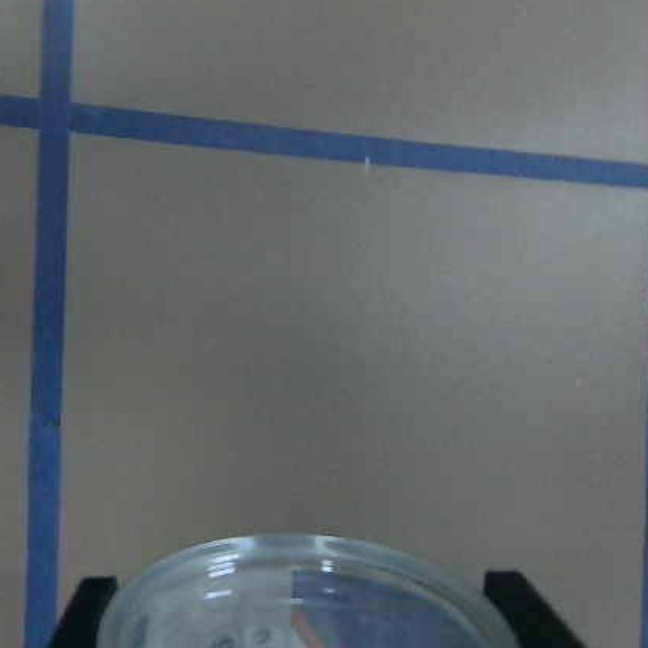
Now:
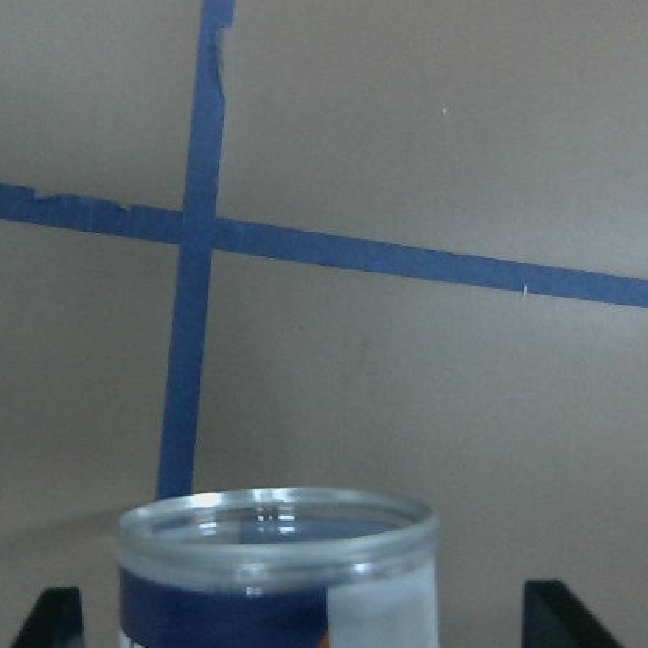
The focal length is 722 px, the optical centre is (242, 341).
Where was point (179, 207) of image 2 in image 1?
[37, 94]
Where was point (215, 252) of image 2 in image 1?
[72, 134]
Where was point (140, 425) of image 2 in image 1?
[13, 290]
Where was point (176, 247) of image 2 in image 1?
[36, 131]
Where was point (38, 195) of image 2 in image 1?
out of view
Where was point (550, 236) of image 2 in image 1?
[391, 111]
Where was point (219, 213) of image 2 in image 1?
[74, 99]
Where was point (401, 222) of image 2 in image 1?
[247, 103]
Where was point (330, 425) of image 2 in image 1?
[188, 286]
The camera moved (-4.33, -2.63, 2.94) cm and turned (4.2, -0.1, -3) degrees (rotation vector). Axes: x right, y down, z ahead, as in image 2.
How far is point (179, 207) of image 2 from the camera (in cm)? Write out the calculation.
Same point in image 1: (37, 94)
Lens distortion: small
With the camera's turn undone = (37, 94) rotated by (-4.2, 0.1, 3) degrees = (54, 142)
Parallax in x = 54 - 179 = -125 px
Pixels from centre = 54 - 242 = -188 px
Depth = (focal length · move right - pixels from centre · move ahead) / parallax = (722 · (-4.33) - (-188) · 2.94) / (-125) = (-3126.26 - (-552.72)) / (-125) = -2573.54 / (-125) = 20.6 cm
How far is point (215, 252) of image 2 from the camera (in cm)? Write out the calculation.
Same point in image 1: (72, 134)
Lens distortion: small
With the camera's turn undone = (72, 134) rotated by (-4.2, 0.1, 3) degrees = (86, 182)
Parallax in x = 86 - 215 = -129 px
Pixels from centre = 86 - 242 = -156 px
Depth = (focal length · move right - pixels from centre · move ahead) / parallax = (722 · (-4.33) - (-156) · 2.94) / (-129) = (-3126.26 - (-458.64)) / (-129) = -2667.62 / (-129) = 20.7 cm
